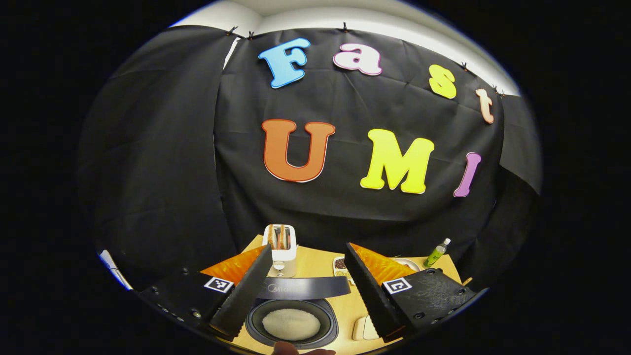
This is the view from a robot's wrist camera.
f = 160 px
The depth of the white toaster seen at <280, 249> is 0.465 m.
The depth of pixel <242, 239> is 0.838 m.
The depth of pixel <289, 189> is 0.707 m.
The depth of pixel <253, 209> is 0.764 m.
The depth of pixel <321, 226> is 0.712 m.
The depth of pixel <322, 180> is 0.683 m.
